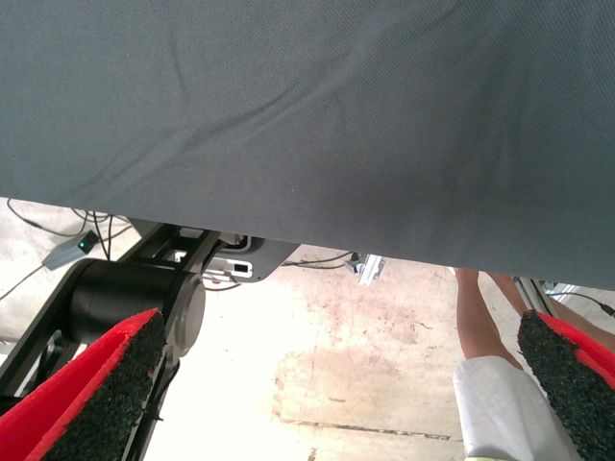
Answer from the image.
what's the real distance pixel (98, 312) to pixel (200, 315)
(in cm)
14 cm
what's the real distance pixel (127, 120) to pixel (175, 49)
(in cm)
5 cm
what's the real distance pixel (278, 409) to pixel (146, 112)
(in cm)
211 cm
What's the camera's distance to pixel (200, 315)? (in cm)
57 cm
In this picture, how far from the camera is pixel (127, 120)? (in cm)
19 cm
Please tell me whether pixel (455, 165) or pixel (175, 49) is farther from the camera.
pixel (455, 165)
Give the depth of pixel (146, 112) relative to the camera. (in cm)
19 cm
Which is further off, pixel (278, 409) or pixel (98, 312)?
pixel (278, 409)
